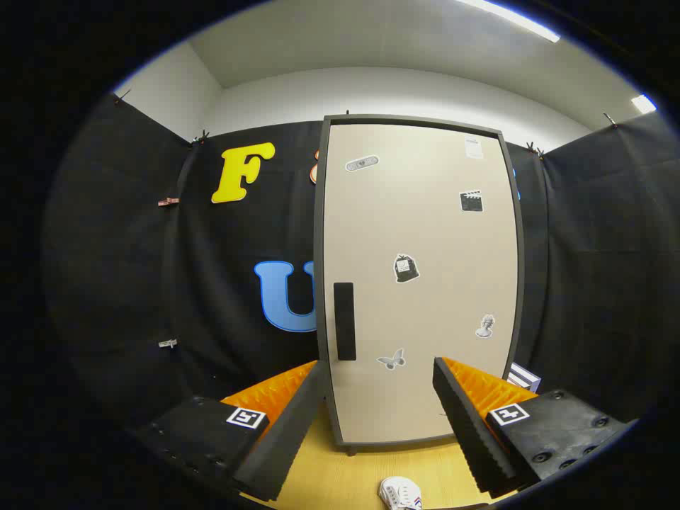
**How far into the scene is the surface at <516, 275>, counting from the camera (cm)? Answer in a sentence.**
I'd estimate 33.0 cm.

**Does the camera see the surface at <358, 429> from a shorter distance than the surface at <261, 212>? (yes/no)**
yes

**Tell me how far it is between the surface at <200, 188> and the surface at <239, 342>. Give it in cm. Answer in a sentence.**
They're about 79.6 cm apart.

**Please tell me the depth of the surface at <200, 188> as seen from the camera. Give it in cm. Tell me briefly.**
Maybe 91.2 cm.

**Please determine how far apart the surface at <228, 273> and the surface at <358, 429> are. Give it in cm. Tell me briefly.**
76.3 cm

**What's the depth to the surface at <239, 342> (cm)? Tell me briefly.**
Maybe 81.3 cm.

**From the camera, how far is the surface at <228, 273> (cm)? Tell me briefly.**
Approximately 85.3 cm.

